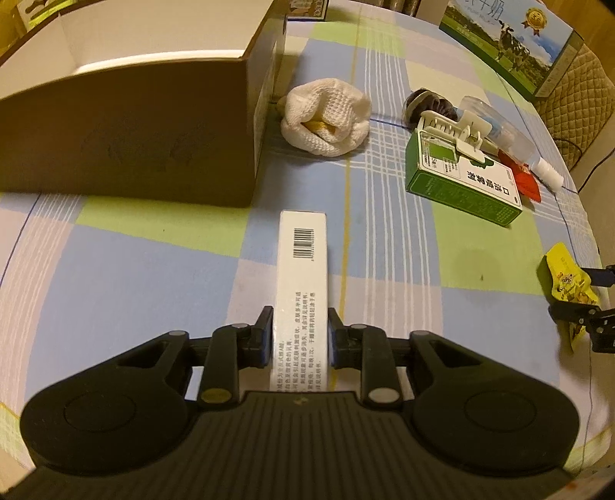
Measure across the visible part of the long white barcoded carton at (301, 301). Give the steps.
Actual size ≈ 2.5 cm
Opposite edges: (275, 300), (327, 302)
Size in the image = √((327 − 275)² + (302 − 300)²) = 52 px
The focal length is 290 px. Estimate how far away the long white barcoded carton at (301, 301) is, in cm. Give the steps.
Depth = focal length × actual size ÷ size in the image = 290 × 2.5 ÷ 52 = 13.9 cm
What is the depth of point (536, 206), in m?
0.251
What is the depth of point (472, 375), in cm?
6.0
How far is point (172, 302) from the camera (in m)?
0.169
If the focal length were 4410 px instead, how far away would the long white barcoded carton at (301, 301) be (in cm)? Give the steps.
Depth = focal length × actual size ÷ size in the image = 4410 × 2.5 ÷ 52 = 212.0 cm
